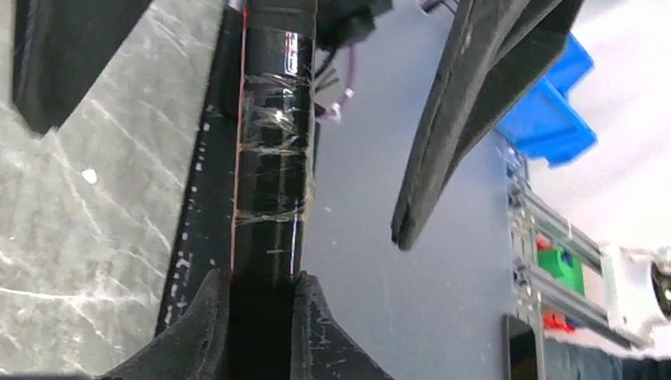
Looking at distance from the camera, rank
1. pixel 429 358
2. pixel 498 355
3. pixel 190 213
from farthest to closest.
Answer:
1. pixel 498 355
2. pixel 429 358
3. pixel 190 213

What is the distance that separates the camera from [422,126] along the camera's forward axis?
0.106 m

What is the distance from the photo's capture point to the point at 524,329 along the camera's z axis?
29.30 inches

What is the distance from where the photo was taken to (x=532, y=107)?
81.3 cm

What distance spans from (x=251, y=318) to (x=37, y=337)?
0.908 ft

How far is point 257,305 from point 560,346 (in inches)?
37.29

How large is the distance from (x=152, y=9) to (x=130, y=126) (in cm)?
11.3

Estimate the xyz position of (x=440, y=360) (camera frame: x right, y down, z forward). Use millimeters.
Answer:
(114, 186, 600)

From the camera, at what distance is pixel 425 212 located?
0.360 ft

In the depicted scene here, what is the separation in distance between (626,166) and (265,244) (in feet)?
5.948

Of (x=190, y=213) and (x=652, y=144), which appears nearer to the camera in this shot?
(x=190, y=213)

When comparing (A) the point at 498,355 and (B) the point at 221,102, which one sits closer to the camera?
(B) the point at 221,102

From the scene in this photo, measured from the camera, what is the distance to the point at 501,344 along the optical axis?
0.705 m

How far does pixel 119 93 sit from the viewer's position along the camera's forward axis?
1.343ft

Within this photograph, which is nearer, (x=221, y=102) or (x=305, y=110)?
(x=305, y=110)

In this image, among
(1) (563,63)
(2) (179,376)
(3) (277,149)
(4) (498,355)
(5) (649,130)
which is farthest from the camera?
(5) (649,130)

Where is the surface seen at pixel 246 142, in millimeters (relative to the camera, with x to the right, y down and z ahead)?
(-20, -11, 124)

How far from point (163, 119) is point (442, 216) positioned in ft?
1.248

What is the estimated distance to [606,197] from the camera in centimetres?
187.9

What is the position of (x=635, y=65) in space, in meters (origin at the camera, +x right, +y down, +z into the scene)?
(0.681, -0.281, 1.316)

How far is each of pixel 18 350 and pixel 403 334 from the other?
36.9 centimetres

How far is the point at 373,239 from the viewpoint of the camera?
1.891 ft

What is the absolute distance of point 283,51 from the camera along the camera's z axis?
12.4 cm
